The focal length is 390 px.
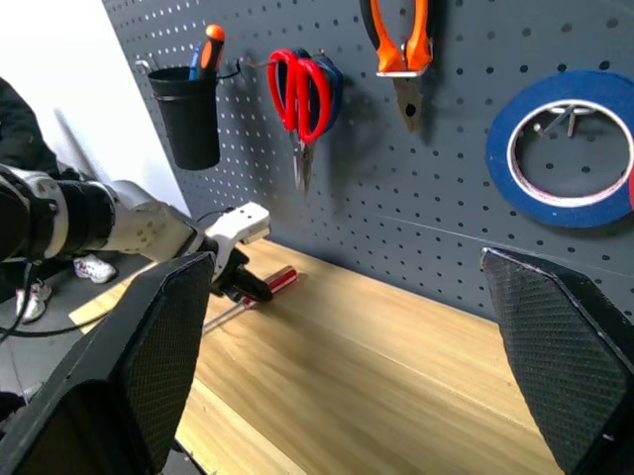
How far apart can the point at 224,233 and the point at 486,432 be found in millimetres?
324

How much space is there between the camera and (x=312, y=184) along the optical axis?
1.688 ft

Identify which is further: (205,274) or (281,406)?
(281,406)

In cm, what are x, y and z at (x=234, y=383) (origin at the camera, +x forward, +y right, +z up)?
(42.0, -8.5, -16.1)

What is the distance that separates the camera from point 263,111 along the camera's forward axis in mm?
502

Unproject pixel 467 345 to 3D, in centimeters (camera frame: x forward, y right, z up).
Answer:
(40.2, 15.9, -11.5)

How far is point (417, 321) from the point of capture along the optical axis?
1.461 feet

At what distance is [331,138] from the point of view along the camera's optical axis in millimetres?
445

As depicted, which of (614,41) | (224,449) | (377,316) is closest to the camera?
(614,41)

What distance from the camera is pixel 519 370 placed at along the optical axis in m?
0.085

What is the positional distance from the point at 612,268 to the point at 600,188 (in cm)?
7.2

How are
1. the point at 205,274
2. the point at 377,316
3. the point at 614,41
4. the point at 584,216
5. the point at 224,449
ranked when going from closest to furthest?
the point at 205,274
the point at 614,41
the point at 584,216
the point at 224,449
the point at 377,316

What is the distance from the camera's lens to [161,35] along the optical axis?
566mm

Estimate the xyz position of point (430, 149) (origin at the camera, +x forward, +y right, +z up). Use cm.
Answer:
(36.6, 11.0, 8.0)

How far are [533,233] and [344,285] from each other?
249 millimetres

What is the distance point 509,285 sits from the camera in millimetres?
88

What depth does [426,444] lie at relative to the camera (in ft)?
1.062

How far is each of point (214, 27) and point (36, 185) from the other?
26.3 cm

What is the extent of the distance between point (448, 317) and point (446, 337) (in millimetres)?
31

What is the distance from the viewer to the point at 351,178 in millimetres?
459

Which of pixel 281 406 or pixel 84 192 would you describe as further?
pixel 281 406

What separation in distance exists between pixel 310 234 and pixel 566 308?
515mm

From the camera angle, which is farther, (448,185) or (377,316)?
(377,316)
